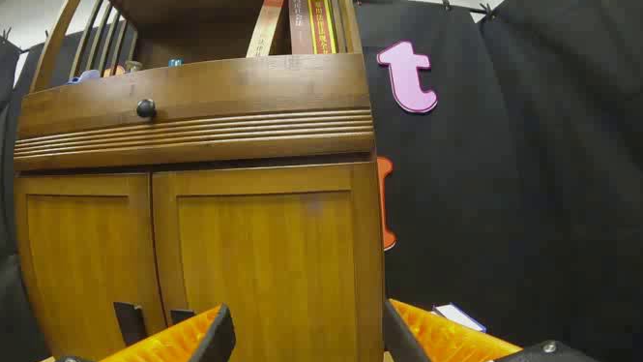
> Measure how far the point at (515, 164) and the point at (429, 200) are from each other. Report lengths in mm.
370
> Say the depth of the point at (344, 142). Report lengths in mm.
372
> Between the point at (530, 53) and the point at (273, 50), what's the distance? Report lengths in mm.
932
> From the camera's point of view, is the point at (273, 50) or the point at (429, 200) farther away?
point at (429, 200)
> Tell me the distance from the viewpoint to the point at (530, 53). Report lengths in mm.
848
